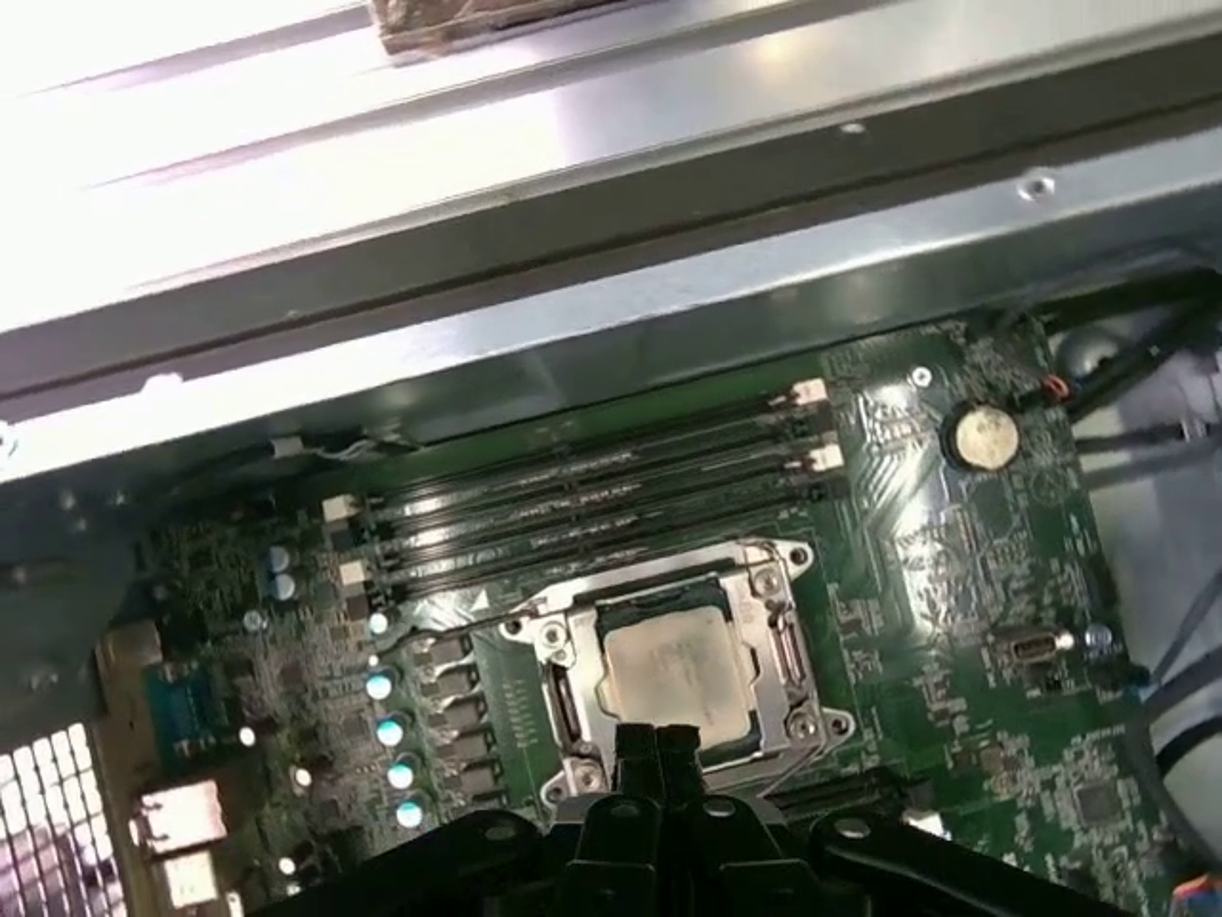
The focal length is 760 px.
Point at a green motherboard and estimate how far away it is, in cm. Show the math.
Position in the image: (346, 610)
Edges: (254, 783), (1114, 604)
Size in the image = √((1114 − 254)² + (783 − 604)²) = 878 px
Physical size ≈ 27.9 cm
Depth = focal length × physical size ÷ size in the image = 760 × 27.9 ÷ 878 = 24.2 cm
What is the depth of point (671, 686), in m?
0.235
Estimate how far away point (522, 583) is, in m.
0.244
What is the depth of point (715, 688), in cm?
23.4
